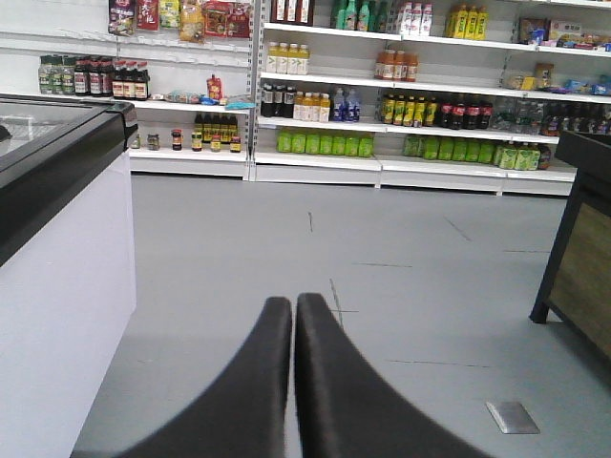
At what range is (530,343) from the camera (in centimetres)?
169.2

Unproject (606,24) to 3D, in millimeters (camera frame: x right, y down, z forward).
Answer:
(2163, -1282, 3262)

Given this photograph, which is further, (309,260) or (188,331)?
(309,260)

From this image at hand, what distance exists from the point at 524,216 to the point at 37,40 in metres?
3.289

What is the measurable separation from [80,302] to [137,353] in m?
0.811

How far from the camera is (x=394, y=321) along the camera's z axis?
1.750 metres

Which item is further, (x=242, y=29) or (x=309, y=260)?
(x=242, y=29)

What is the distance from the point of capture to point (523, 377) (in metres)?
1.522

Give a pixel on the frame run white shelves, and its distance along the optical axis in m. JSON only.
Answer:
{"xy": [382, 95], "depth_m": 3.350}

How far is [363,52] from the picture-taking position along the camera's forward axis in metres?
3.251

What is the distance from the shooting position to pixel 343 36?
3.195 m

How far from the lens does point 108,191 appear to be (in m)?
0.861

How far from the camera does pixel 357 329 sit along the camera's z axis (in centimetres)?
167.8

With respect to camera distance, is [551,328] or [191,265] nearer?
[551,328]

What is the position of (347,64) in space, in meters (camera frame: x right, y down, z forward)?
(0.379, -1.009, 3.279)

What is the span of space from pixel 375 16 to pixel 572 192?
1957mm

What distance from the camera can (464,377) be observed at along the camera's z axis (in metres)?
1.497

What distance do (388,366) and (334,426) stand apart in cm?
154.8
